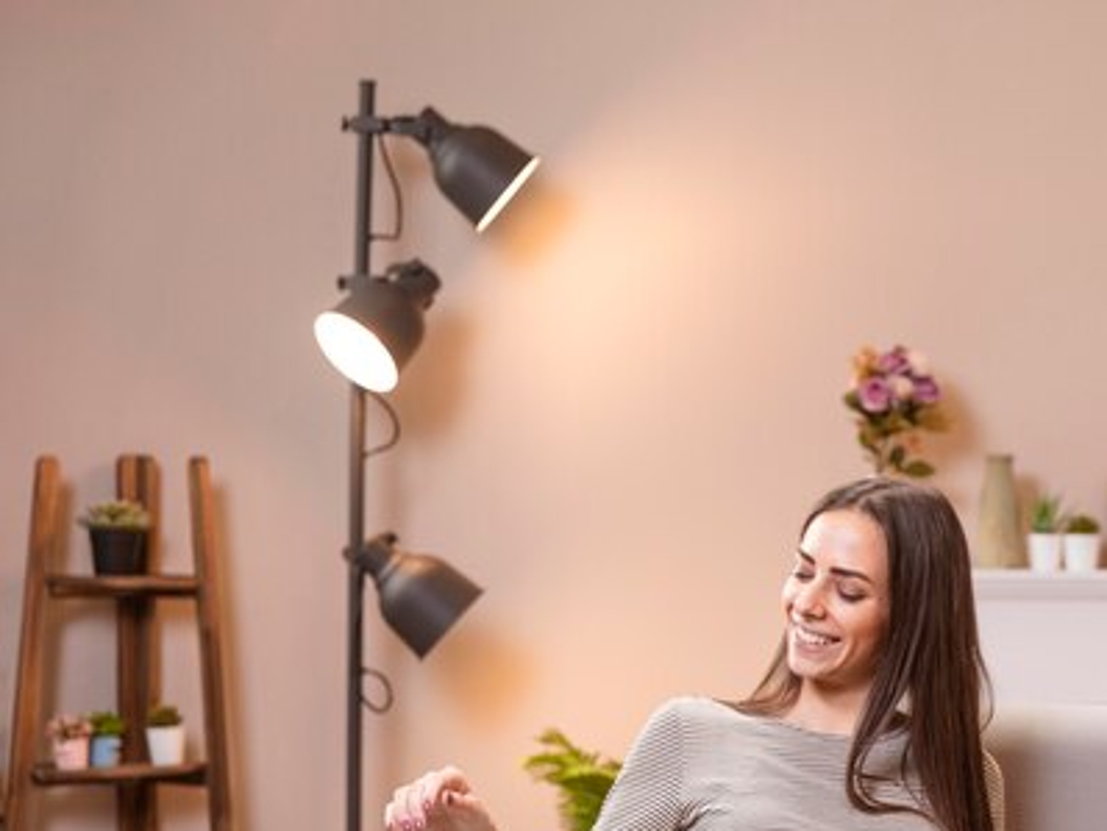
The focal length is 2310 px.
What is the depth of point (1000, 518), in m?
4.28
